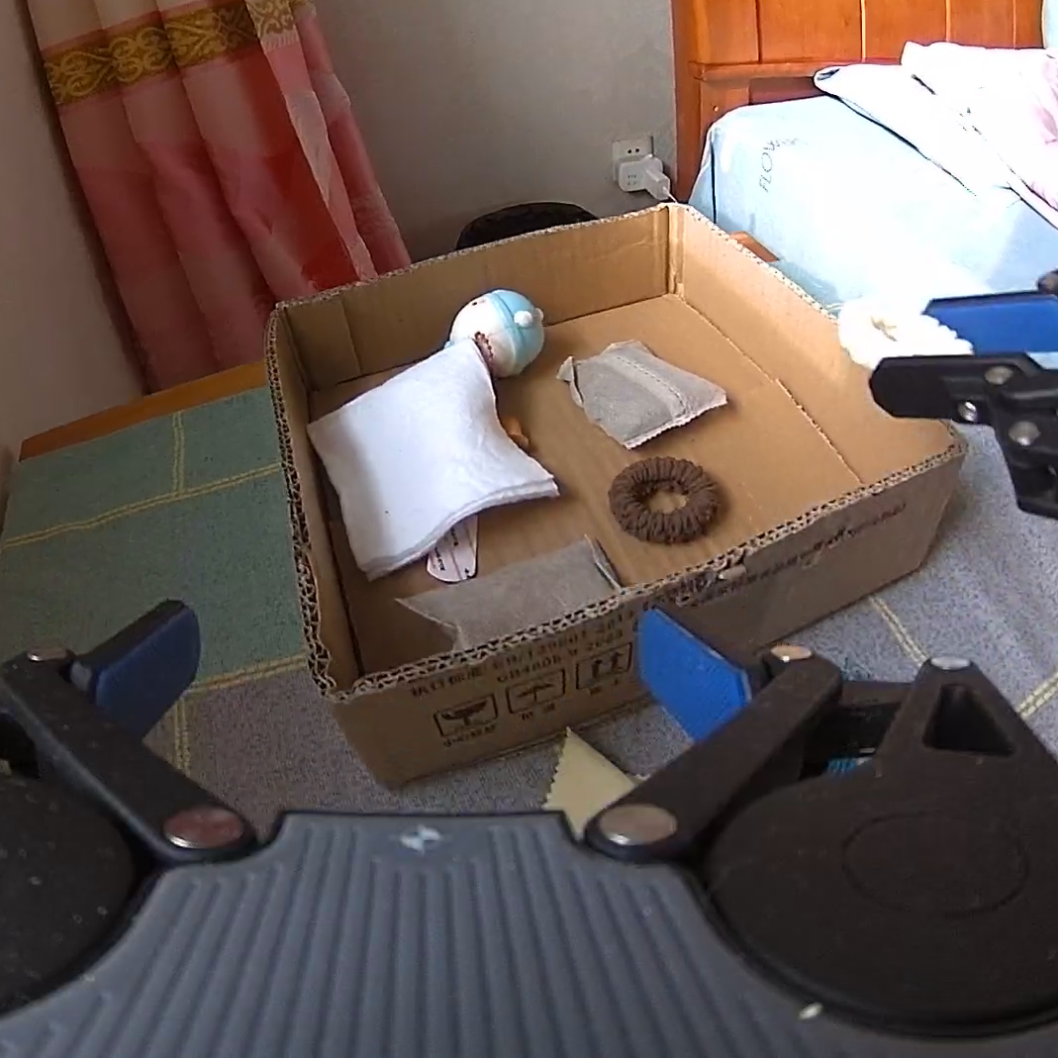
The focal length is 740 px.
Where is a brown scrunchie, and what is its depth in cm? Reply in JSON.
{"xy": [656, 474], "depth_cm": 30.9}
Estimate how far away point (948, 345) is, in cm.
16.7
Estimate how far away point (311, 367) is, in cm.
41.3
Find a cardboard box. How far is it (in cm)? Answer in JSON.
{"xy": [777, 568], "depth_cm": 22.3}
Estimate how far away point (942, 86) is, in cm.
79.5
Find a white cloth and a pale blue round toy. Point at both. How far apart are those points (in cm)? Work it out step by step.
White cloth: pixel (415, 456), depth ≈ 33.3 cm
Pale blue round toy: pixel (503, 323), depth ≈ 37.4 cm
Difference in the image plane ≈ 8.1 cm
Depth difference = 37.4 - 33.3 = 4.1 cm
Total distance = sqrt(difference in the image plane^2 + depth difference^2) = sqrt(8.1^2 + 4.1^2) = 9.1 cm
